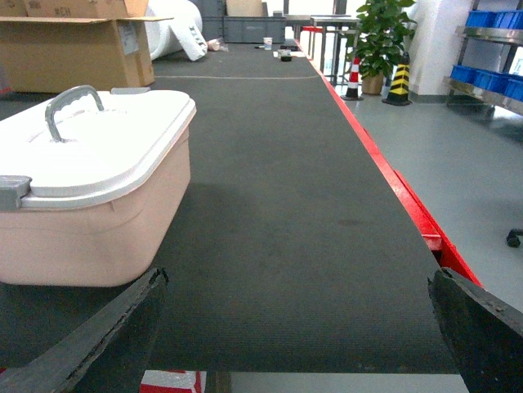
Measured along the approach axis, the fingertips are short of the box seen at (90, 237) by 7.0 in.
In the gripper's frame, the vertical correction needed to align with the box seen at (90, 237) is 4.6 in down.
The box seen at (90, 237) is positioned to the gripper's left.
